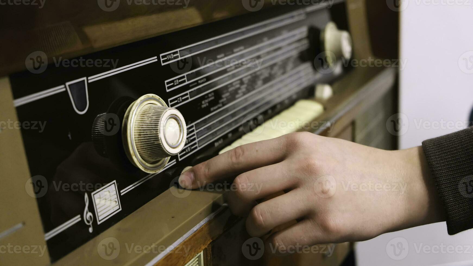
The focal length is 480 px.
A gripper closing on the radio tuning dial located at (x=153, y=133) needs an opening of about 0.05 m.
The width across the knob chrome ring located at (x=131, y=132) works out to 0.05 m.
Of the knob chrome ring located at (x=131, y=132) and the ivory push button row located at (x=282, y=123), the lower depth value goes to the knob chrome ring.
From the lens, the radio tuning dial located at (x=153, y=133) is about 0.32 m away.
